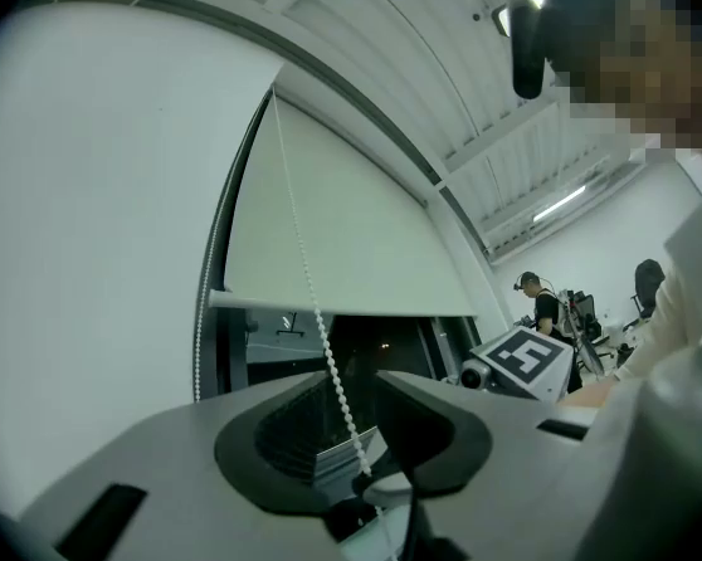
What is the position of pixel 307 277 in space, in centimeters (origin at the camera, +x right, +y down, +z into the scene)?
(-7.7, -0.5, 33.1)

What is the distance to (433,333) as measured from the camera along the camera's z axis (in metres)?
0.65

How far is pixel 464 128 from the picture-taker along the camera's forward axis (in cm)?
112.5

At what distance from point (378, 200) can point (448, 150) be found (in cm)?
114.6

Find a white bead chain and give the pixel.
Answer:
(330, 360)

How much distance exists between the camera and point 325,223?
45.8 cm

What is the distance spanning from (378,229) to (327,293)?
0.38 metres

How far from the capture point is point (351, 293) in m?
0.41

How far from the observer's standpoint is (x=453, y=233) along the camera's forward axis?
4.256ft

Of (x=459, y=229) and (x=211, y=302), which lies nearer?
(x=211, y=302)

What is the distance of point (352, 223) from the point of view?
546mm

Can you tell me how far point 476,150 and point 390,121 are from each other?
85.3 centimetres

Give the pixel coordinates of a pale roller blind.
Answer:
(340, 233)

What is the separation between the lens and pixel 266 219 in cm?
33.7

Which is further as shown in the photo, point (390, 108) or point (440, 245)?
point (440, 245)

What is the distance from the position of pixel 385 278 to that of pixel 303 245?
258mm

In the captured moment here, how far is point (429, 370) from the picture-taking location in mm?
623

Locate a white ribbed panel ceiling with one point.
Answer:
(393, 44)

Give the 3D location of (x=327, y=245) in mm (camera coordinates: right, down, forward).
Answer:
(-53, -79, 424)

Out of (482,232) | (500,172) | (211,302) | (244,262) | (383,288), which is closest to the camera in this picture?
(211,302)
